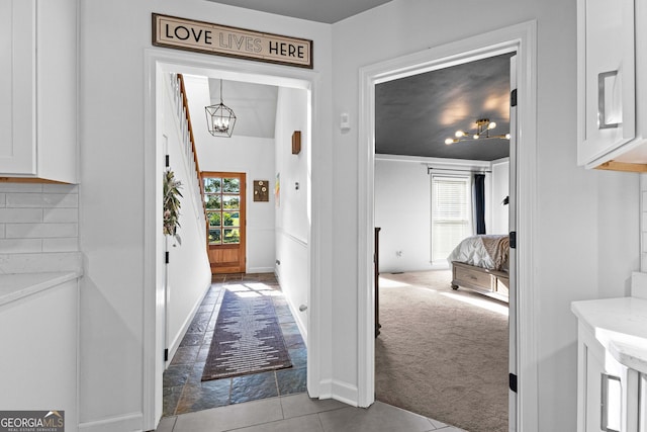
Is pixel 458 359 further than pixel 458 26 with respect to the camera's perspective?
Yes

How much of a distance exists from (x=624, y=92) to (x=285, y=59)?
1.78m

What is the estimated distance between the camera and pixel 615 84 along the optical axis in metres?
0.89

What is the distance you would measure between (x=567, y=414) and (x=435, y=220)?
6.07 metres

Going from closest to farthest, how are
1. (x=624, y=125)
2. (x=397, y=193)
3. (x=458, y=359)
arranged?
(x=624, y=125), (x=458, y=359), (x=397, y=193)

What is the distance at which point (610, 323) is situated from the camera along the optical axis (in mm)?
912

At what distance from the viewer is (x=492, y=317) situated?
375cm

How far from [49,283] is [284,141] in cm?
384

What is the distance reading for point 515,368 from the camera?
159cm

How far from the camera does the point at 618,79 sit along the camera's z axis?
0.87 metres

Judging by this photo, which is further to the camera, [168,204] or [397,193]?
[397,193]

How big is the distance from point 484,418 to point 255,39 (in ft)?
9.15

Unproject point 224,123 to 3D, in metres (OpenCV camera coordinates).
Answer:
(-1.61, -1.50, 5.02)

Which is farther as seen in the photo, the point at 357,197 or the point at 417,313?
the point at 417,313

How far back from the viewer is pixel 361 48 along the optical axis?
6.72 feet

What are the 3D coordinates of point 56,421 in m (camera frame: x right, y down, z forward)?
(-1.28, 0.98, 1.47)

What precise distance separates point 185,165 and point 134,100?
1565 mm

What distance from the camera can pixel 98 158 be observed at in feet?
5.70

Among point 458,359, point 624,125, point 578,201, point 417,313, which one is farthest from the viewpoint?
point 417,313

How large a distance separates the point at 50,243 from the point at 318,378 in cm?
180

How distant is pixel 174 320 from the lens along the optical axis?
9.15 ft

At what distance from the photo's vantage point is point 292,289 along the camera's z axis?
3.94 m

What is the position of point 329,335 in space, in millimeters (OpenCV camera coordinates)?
(39, 830, 2137)
